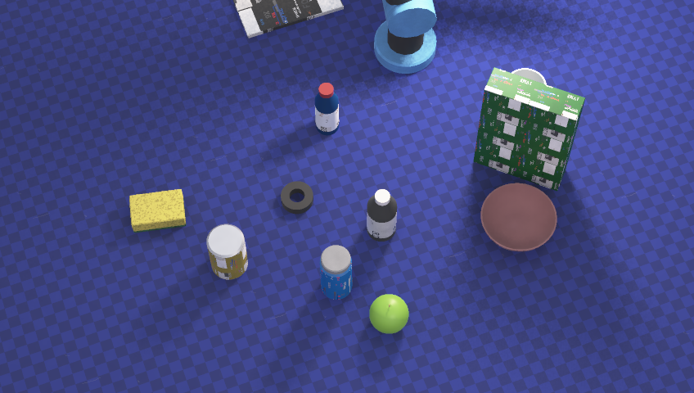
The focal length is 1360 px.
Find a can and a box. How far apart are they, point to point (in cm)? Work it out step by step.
Can: at (227, 251), depth ~ 264.9 cm
Box: at (527, 128), depth ~ 267.4 cm
Offset in the image plane ~ 63.4 cm
Depth offset = 267.4 - 264.9 = 2.5 cm
Distance = sqrt(offset in the image plane**2 + depth offset**2) = sqrt(63.4**2 + 2.5**2) = 63.4 cm
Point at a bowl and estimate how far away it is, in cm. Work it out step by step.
Location: (518, 217)
Opposite edges: (481, 217), (556, 217)
Apparent size = 556 - 481 = 75 px
True size ~ 15.2 cm
Depth = focal length * true size / apparent size = 1360 * 15.2 / 75 = 275.6 cm
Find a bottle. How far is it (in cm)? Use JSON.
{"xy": [326, 110], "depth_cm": 280.9}
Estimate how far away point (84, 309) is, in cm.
271.2
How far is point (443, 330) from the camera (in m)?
2.687
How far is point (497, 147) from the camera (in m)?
2.779
